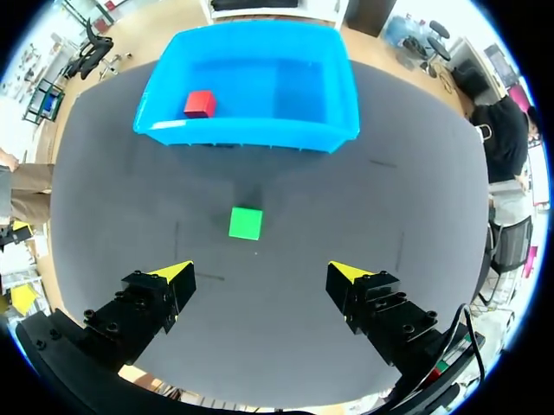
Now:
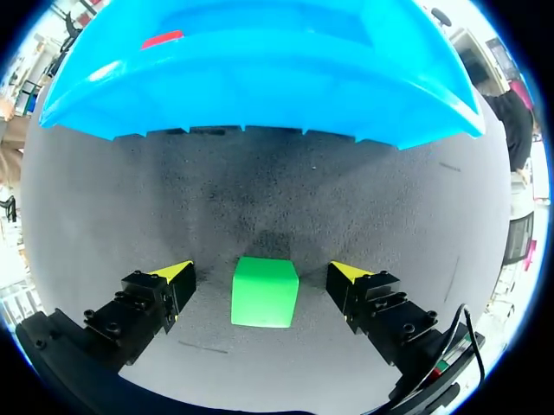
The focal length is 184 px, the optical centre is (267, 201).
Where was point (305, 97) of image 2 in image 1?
[264, 134]
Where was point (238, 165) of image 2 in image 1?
[239, 163]
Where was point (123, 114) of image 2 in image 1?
[185, 135]
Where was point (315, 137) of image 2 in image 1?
[278, 150]
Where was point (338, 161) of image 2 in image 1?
[290, 161]
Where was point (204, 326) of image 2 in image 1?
[213, 256]
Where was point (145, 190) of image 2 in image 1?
[189, 174]
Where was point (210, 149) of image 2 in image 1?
[226, 155]
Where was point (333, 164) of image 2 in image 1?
[287, 163]
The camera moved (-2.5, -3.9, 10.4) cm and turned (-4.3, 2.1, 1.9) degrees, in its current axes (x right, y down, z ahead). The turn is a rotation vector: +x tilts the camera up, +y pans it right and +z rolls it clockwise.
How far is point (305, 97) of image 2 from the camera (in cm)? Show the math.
Match in image 1: (264, 134)
Lens distortion: too large to triangulate
Depth by eye: about 6.0 cm
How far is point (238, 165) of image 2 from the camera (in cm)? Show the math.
Match in image 1: (239, 163)
Lens distortion: small
Corrected for the turn = (239, 163) rotated by (4.3, -2.1, -1.9) degrees = (230, 149)
Shift in y = 149 - 165 = -16 px
Pixels from centre = 149 - 201 = -52 px
Depth = (focal length * move down - pixels from centre * move ahead) / shift = (184 * (-3.9) - (-52) * 10.4) / (-16) = (-717.6 - (-540.8)) / (-16) = -176.8 / (-16) = 11.1 cm
